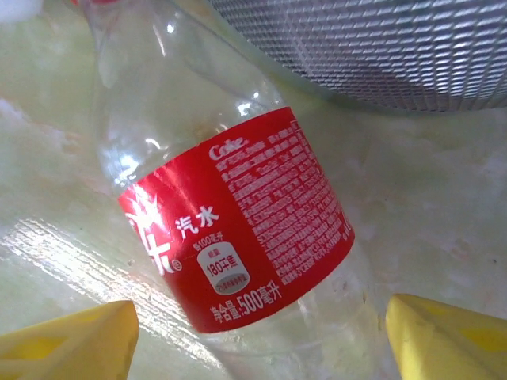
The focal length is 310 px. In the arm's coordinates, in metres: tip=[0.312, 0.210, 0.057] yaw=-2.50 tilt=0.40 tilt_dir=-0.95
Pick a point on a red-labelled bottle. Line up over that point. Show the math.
Red-labelled bottle: at (238, 229)
Going straight down, the gripper lands at: (261, 311)
Error right in the picture ≈ -0.005 m
Error up in the picture ≈ 0.026 m
Picture right, in the arm's axes = (cos(yaw), sin(yaw)) = (cos(-2.50), sin(-2.50)) = (-0.801, -0.598)
Picture up, in the arm's axes = (-sin(yaw), cos(yaw)) = (0.598, -0.801)
Move = error right × picture right + error up × picture up = -0.005 × (-0.801, -0.598) + 0.026 × (0.598, -0.801) = (0.020, -0.018) m
Goal = tip + move = (0.312, 0.210) + (0.020, -0.018) = (0.332, 0.192) m
Length of the move = √(0.020² + (-0.018)²) = 0.027 m
Lined up to begin with (within 0.02 m)? 0.027 ≥ 0.02, so no
